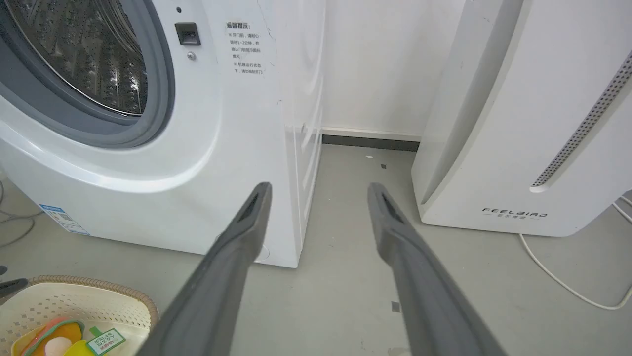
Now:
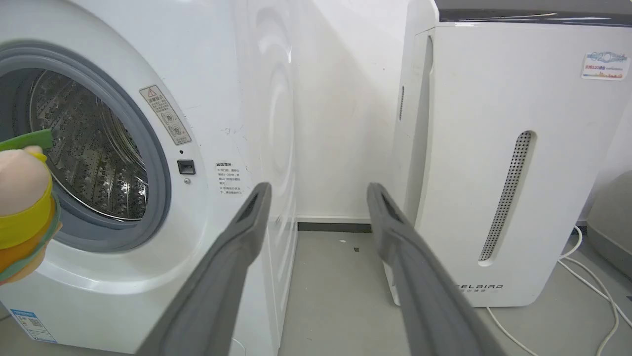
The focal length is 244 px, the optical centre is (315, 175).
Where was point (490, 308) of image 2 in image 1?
[523, 235]
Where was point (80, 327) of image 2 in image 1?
[107, 223]
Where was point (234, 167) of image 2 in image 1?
[251, 31]
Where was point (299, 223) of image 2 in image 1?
[324, 136]
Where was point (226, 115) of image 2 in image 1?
out of view
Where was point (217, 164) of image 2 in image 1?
[228, 25]
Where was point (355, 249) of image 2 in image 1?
[382, 166]
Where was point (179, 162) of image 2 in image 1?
[178, 26]
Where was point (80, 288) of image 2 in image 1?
[97, 185]
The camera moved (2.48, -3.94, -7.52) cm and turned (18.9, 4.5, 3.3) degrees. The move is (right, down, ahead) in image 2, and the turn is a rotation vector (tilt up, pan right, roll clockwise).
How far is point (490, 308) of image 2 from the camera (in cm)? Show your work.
In image 1: (523, 235)
Lens distortion: small
Without the rotation = (523, 235) rotated by (-18.9, -4.5, -3.3) degrees = (523, 310)
Shift in x = 523 - 490 = 33 px
Pixels from centre = 523 - 315 = 208 px
Depth = (focal length * move right - pixels from centre * move ahead) / shift = (244 * 2.48 - 208 * (-7.52)) / 33 = (605.12 - (-1564.16)) / 33 = 2169.28 / 33 = 65.7 cm
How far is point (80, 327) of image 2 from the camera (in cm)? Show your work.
In image 1: (107, 223)
Lens distortion: too large to triangulate
Estimated depth: about 49.5 cm
